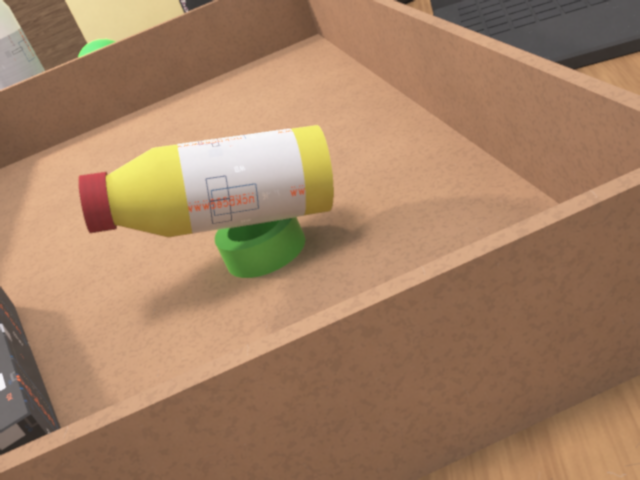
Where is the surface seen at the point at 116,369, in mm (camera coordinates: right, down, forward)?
(-102, 65, 349)

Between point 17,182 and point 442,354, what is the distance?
573 millimetres

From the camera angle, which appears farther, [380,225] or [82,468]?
[380,225]

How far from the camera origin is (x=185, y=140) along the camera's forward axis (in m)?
0.61

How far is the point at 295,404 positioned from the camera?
0.689 ft

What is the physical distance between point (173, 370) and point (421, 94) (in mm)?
264

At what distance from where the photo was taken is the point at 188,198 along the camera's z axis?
34.0 cm

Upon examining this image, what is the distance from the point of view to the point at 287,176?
349 millimetres

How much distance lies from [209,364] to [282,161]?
0.539 feet

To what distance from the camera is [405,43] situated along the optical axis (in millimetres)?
468

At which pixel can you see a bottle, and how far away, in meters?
(213, 184), 0.341 meters

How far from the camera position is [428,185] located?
39.8cm

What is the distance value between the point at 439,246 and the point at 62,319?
0.23 meters

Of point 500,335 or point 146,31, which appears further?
point 146,31

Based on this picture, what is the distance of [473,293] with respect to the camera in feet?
0.68

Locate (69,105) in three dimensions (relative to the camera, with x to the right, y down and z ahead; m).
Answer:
(-0.262, -0.141, 0.726)

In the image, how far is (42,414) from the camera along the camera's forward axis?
29.7cm

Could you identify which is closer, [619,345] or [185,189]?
[619,345]
